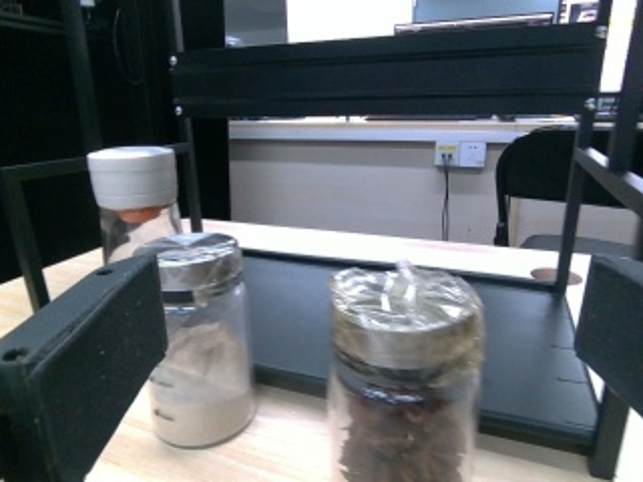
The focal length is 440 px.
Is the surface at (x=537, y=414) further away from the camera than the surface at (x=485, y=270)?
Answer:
no
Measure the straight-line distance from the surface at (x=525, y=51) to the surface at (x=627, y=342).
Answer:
~35.7cm
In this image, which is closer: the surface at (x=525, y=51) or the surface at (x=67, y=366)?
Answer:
the surface at (x=67, y=366)
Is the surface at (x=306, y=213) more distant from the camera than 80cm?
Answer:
yes
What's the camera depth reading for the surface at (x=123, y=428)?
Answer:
~28.9cm
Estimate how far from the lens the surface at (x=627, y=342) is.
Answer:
~8.1cm
